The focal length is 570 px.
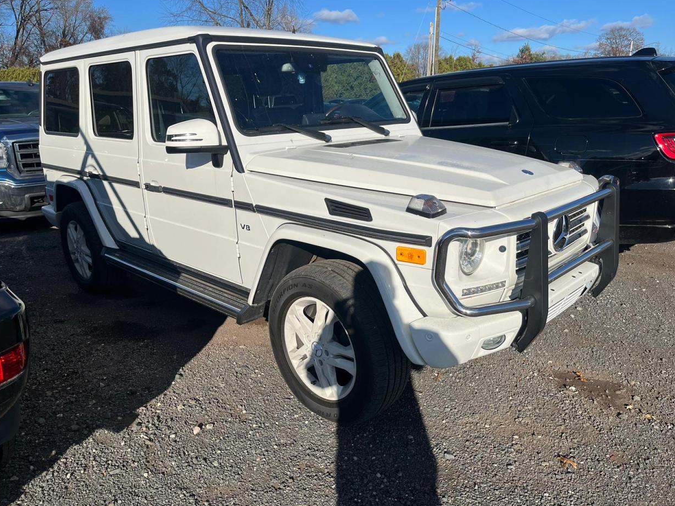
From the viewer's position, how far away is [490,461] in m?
2.93

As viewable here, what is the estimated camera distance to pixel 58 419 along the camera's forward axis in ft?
10.8

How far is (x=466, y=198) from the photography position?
2822mm

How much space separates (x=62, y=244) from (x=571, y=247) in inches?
175

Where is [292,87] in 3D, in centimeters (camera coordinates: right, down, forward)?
(-30, -113, 386)

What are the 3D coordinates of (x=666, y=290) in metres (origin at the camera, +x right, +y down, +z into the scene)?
(3.00, 0.34, 5.18)

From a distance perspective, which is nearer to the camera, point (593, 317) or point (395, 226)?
point (395, 226)

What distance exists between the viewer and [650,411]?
132 inches

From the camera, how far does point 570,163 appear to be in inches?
152

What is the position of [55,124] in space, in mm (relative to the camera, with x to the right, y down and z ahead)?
(-2589, -1175, 5182)

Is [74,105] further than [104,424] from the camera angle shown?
Yes

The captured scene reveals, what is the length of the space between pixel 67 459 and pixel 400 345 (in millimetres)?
1845

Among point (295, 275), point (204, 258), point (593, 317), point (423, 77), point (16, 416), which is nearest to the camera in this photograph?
point (16, 416)

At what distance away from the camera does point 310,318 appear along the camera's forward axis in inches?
130

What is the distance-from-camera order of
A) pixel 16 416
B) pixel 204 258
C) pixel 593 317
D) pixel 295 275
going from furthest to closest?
1. pixel 593 317
2. pixel 204 258
3. pixel 295 275
4. pixel 16 416

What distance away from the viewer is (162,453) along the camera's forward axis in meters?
3.01

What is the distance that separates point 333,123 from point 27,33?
43.1 m

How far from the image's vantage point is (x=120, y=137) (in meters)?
4.29

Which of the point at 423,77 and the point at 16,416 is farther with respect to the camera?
the point at 423,77

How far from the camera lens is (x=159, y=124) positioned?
13.0 feet

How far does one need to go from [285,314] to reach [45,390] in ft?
5.53

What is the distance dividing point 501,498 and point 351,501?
0.71 m

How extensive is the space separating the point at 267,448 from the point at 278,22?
1819 cm
